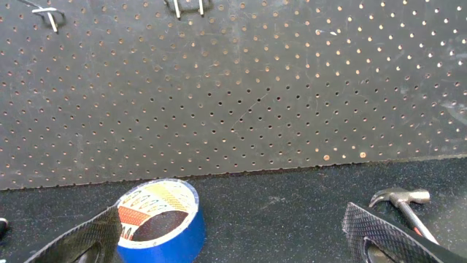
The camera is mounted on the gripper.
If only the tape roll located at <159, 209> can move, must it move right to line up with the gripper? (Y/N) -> Y
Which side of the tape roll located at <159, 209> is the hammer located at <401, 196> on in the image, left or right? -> Right
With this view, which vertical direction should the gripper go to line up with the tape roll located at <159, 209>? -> Down
